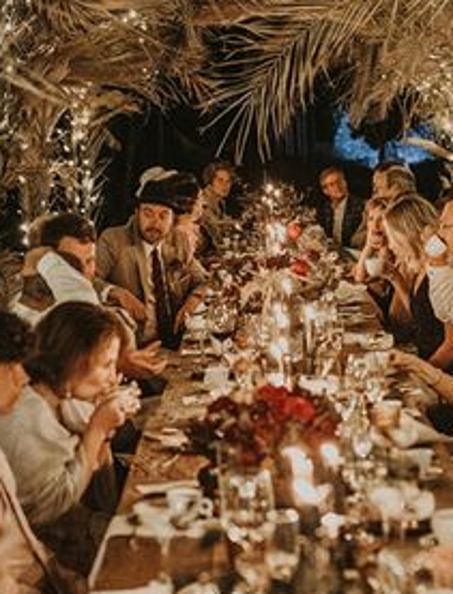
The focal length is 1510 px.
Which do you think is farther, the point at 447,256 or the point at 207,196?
the point at 207,196

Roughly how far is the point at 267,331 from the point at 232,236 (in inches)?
229

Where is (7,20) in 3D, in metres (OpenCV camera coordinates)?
(-1.08, -1.37, 7.61)

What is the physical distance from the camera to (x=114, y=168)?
76.5 ft

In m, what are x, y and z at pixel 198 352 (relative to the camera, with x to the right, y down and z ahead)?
(-0.15, 0.30, 8.03)

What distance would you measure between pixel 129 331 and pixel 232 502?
3.39m

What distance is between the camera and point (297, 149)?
2465 cm

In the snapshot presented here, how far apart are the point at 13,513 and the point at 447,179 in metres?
11.4

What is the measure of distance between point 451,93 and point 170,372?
5.07 metres

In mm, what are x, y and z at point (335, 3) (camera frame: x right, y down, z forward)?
(439, -1175, 6086)

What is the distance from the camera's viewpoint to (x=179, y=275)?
10864mm

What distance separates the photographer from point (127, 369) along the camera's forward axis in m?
7.40

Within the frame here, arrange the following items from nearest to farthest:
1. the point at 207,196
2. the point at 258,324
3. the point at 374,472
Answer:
the point at 374,472 < the point at 258,324 < the point at 207,196

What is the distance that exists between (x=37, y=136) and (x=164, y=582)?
287 inches

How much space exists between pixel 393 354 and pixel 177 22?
2.71 meters

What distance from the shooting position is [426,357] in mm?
8111

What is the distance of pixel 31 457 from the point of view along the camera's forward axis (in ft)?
15.7

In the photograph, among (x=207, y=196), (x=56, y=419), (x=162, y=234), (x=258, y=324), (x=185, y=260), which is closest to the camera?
(x=56, y=419)

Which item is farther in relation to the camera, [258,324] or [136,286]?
[136,286]

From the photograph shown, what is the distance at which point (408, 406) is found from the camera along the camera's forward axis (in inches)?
238

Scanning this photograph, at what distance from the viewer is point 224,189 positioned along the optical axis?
45.5 feet

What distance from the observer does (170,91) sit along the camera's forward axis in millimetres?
11604

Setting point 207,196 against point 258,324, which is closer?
point 258,324
